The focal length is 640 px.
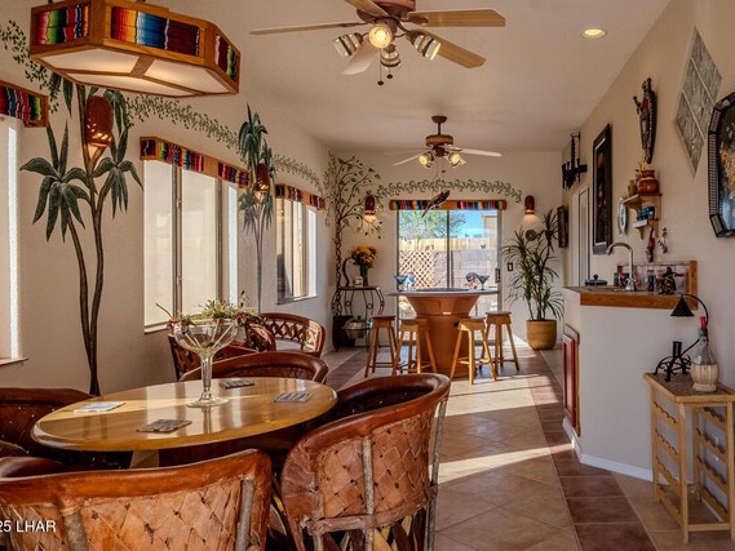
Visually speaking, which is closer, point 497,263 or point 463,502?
point 463,502

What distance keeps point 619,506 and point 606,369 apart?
2.80 feet

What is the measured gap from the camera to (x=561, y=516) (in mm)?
3171

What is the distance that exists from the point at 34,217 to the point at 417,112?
4.93 m

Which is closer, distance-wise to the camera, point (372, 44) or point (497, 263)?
point (372, 44)

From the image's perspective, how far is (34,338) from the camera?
321 cm

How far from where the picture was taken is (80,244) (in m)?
3.60

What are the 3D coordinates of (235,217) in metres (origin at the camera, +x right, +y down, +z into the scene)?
(-1.21, -0.53, 5.86)

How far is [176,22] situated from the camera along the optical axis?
2.04 m

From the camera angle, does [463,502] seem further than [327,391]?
Yes

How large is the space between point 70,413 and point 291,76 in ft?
14.7

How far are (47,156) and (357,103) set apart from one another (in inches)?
162

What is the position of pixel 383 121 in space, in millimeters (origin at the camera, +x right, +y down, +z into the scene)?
(190, -1877, 7764)

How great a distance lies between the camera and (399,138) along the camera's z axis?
28.9 ft

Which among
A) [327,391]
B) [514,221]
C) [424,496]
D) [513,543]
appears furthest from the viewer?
[514,221]

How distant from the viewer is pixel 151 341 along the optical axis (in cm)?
439

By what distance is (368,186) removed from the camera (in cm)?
1006

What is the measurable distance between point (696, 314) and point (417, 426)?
7.56 feet

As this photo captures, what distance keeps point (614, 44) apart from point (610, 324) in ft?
8.23

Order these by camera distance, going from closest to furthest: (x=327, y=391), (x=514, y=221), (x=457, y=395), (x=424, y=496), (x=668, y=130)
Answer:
(x=424, y=496) → (x=327, y=391) → (x=668, y=130) → (x=457, y=395) → (x=514, y=221)

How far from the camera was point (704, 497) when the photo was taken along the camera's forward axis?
321 cm

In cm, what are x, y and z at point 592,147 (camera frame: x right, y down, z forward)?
(254, -144, 715)

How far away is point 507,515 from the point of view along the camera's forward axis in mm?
3202
